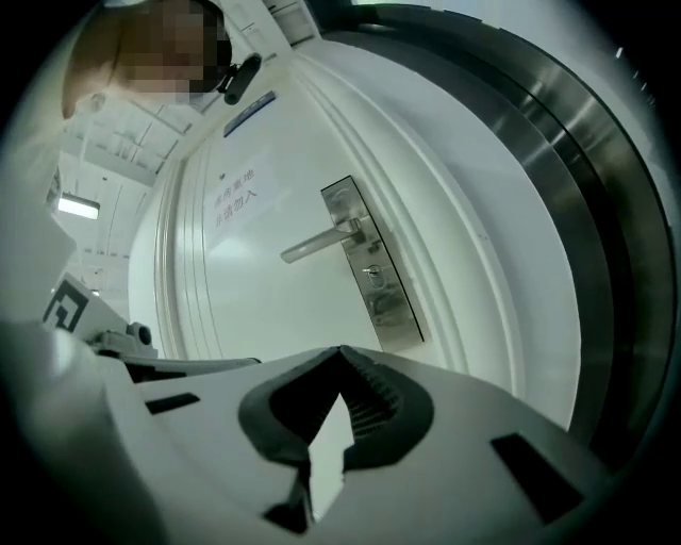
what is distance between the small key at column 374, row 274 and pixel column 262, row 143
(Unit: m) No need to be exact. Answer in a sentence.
A straight line from the small key at column 374, row 274 to pixel column 262, row 143 would be 0.54 m long.
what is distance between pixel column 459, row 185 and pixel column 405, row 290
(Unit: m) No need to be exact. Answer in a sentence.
A straight line from pixel column 459, row 185 to pixel column 405, row 290 would be 0.18 m long.
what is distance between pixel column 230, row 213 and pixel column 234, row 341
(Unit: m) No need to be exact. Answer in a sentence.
A straight line from pixel column 230, row 213 to pixel column 234, row 341 would be 0.36 m long.
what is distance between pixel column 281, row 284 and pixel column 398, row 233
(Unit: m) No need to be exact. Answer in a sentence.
A straight line from pixel column 281, row 284 to pixel column 398, row 233 would be 0.24 m long.
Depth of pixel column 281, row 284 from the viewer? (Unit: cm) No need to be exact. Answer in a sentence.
Seen from the camera, pixel column 281, row 284 lies at a depth of 32 cm.
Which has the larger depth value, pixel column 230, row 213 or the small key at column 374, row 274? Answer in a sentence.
As for pixel column 230, row 213 and the small key at column 374, row 274, the farther away is pixel column 230, row 213.
